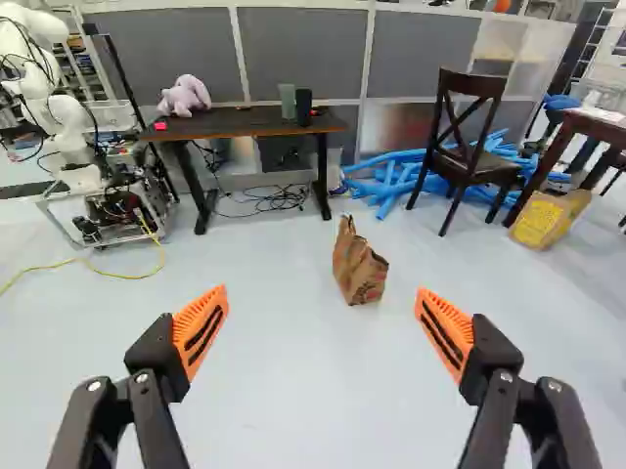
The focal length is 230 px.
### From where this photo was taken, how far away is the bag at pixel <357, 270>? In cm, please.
About 110.0 centimetres

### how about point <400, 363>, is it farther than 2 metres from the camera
No

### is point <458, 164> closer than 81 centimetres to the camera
No

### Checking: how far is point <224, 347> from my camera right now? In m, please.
About 1.006 metres

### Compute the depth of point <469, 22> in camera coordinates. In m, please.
About 1.627 metres

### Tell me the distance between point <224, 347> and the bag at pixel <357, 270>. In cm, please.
About 67.6 centimetres

